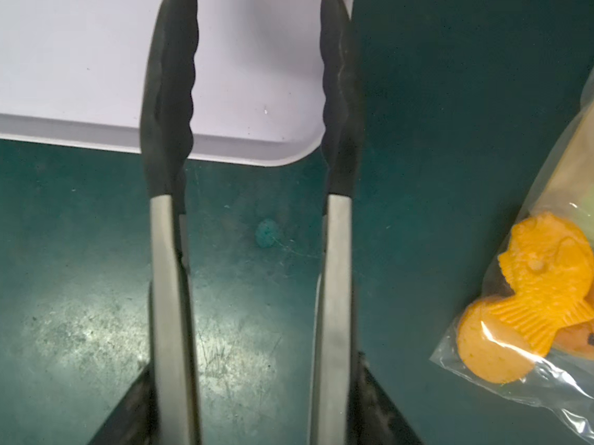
### Where is the fish-shaped cookie at pixel (544, 282) left-right relative to the gripper fingers, and how far?
A. left: 14.0 centimeters B. right: 14.0 centimeters
B

### How far forward is the fish-shaped cookie at pixel (544, 282), measured from the fingertips along where the gripper points?
A. 7.0 centimeters B. 10.7 centimeters
A

